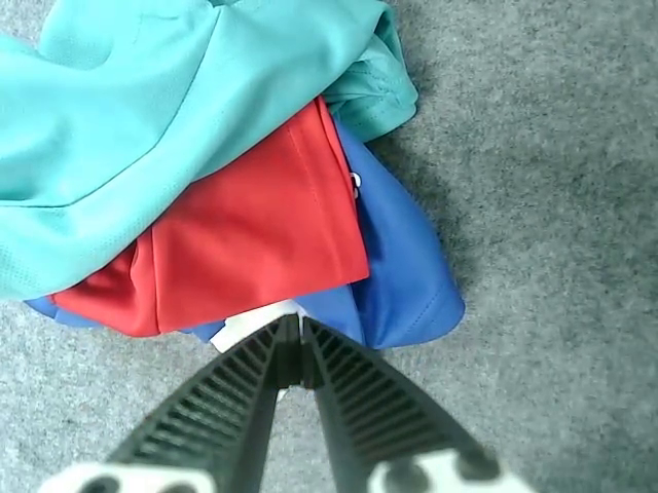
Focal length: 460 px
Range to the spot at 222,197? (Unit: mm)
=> 203 millimetres
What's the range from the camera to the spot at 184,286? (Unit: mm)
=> 187 millimetres
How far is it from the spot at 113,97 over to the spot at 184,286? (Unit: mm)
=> 79 millimetres
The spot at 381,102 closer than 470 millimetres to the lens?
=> yes
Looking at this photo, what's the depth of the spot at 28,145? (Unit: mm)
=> 189 millimetres
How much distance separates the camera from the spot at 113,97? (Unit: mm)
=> 182 millimetres
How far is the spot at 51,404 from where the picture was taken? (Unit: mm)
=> 327 millimetres
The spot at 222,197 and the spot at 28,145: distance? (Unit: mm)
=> 80 millimetres
